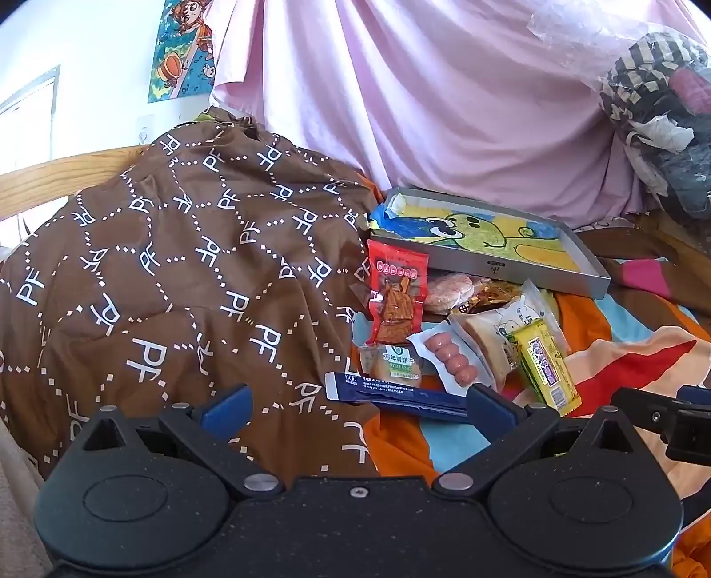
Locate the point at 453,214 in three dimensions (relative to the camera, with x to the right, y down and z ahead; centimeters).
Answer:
(17.8, -17.3, 59.8)

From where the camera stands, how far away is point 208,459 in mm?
65

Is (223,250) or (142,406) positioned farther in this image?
(223,250)

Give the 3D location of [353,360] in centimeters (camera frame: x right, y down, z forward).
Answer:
(-0.6, 5.4, 32.5)

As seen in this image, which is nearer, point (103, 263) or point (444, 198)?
point (103, 263)

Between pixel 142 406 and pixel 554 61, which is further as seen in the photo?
pixel 554 61

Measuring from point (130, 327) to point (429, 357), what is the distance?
10.49 inches

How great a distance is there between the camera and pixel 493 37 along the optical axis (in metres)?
0.47

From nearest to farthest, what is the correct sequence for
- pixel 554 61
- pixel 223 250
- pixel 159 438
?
1. pixel 159 438
2. pixel 223 250
3. pixel 554 61

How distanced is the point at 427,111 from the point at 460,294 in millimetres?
406

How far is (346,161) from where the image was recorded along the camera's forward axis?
1.906 feet

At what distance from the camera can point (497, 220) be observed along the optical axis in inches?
23.06

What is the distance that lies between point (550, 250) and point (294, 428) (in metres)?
0.52

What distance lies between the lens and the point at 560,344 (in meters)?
0.34

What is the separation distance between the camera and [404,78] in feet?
1.75

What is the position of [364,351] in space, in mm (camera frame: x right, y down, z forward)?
(5, 46, 333)

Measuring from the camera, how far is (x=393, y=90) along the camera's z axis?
53.7 cm

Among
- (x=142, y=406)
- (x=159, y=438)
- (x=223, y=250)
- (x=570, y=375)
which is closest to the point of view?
(x=159, y=438)

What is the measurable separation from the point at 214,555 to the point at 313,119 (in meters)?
0.66

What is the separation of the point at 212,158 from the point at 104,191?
0.15 meters

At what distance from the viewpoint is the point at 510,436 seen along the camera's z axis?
76 mm

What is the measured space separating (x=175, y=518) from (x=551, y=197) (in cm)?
73.6

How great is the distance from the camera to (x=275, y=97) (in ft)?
1.73
